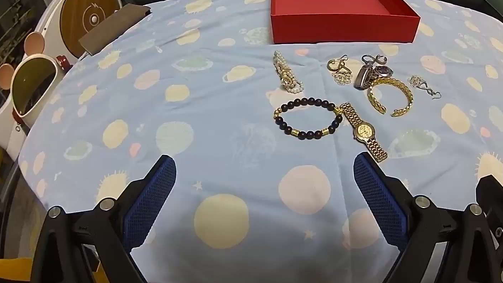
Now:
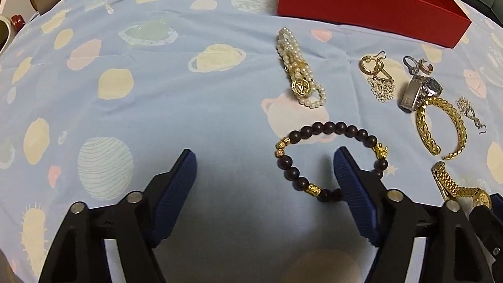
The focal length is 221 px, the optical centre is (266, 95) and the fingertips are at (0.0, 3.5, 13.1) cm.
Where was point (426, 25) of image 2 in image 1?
[385, 30]
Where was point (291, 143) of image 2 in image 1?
[283, 111]
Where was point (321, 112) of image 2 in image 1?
[301, 95]
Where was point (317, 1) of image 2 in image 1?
[297, 31]
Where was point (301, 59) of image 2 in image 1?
[286, 67]
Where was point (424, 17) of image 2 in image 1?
[382, 26]
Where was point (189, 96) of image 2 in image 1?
[224, 95]
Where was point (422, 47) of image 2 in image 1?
[379, 47]
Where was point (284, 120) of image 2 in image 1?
[279, 101]
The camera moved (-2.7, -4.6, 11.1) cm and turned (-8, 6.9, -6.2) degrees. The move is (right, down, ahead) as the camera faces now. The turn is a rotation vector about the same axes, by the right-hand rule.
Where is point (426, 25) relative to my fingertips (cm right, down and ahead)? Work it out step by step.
In image 1: (385, 30)
Lens distortion: too large to triangulate
Estimated depth ≈ 18.8 cm
Right of the camera ≈ 17.8 cm
Down from the camera ≈ -7.8 cm
From the fingertips = (right, down, depth) − fingertips = (17.8, -7.8, 18.8) − (0.0, 3.5, 13.1) = (17.8, -11.3, 5.7) cm
Would closing now pinch that exact spot? no
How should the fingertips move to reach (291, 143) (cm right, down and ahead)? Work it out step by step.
In image 1: (283, 111)
Lens distortion: small
Corrected for the turn = (283, 111) rotated by (8, -6.9, 6.2) degrees = (256, 80)
Parallax in y = 80 − 143 = -63 px
Pixels from centre = 80 − 95 = -15 px
Depth = (focal length × move down − pixels from centre × move ahead) / parallax = (221 × (-4.6) − (-15) × 11.1) / (-63) = (-1016.6 − (-166.5)) / (-63) = -850.1 / (-63) = 13.5 cm
Right of the camera = (x − centre x) × depth / focal length = (291 − 266) × 13.5 / 221 = 1.5 cm
Down from the camera = (y − centre y) × depth / focal length = (143 − 95) × 13.5 / 221 = 2.9 cm
From the fingertips = (right, down, depth) − fingertips = (1.5, 2.9, 13.5) − (0.0, 3.5, 13.1) = (1.5, -0.6, 0.4) cm
Would closing now pinch that exact spot? maybe
